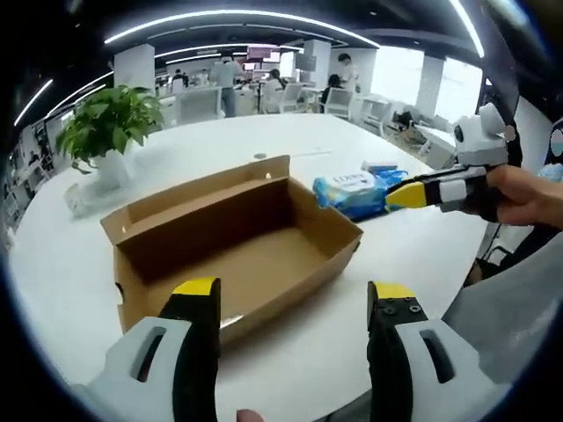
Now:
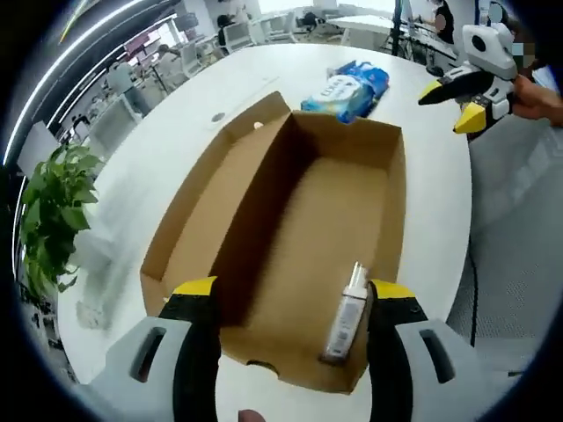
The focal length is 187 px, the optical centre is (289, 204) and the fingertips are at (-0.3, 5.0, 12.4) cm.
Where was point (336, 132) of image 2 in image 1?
[311, 210]
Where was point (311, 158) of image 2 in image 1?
[288, 224]
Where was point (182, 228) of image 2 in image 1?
[169, 207]
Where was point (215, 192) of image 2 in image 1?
[203, 202]
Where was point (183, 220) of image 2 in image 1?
[174, 202]
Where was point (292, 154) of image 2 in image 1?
[274, 211]
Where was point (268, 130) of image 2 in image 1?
[265, 181]
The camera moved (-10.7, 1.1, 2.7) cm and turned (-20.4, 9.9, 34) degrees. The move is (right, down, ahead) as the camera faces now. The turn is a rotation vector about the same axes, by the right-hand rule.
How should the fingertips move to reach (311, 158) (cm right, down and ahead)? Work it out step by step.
Match in image 1: (288, 224)
Lens distortion: small
With the camera's turn undone = (288, 224) rotated by (20.4, -9.9, -34) degrees = (248, 167)
Shift in x = 248 − 311 = -63 px
Pixels from centre = 248 − 289 = -41 px
Depth = (focal length × move right − pixels from centre × move ahead) ÷ shift = (187 × (-10.7) − (-41) × 2.7) ÷ (-63) = (-2000.9 − (-110.7)) ÷ (-63) = -1890.2 ÷ (-63) = 30.0 cm
Right of the camera ≈ 3.7 cm
Down from the camera ≈ -7.5 cm
Offset = (right, down, depth) − fingertips = (3.7, -7.5, 30.0) − (-0.3, 5.0, 12.4) = (4.0, -12.5, 17.6) cm
Between the fingers? no
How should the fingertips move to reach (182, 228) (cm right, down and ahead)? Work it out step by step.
Match in image 1: (169, 207)
Lens distortion: too large to triangulate
Depth ≈ 26.6 cm
Right of the camera ≈ -17.4 cm
Down from the camera ≈ 3.9 cm
Offset = (right, down, depth) − fingertips = (-17.4, 3.9, 26.6) − (-0.3, 5.0, 12.4) = (-17.1, -1.1, 14.2) cm
Between the fingers? no
